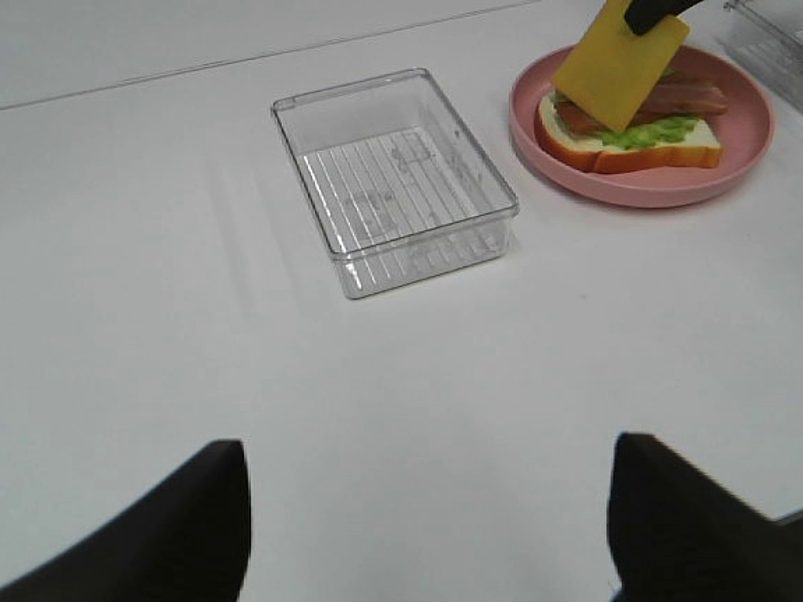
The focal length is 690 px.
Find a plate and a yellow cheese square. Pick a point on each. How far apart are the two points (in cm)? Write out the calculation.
Plate: pixel (743, 128), depth ≈ 56.5 cm
Yellow cheese square: pixel (614, 68), depth ≈ 52.0 cm
Offset across the image ≈ 12.2 cm
Depth offset = 56.5 - 52.0 = 4.5 cm
Total distance = √(offset across the image² + depth offset²) = √(12.2² + 4.5²) = 13.0 cm
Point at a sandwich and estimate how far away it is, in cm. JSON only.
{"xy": [669, 133], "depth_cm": 54.6}
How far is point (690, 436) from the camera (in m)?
0.400
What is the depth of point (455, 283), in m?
0.483
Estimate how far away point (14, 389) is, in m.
0.433
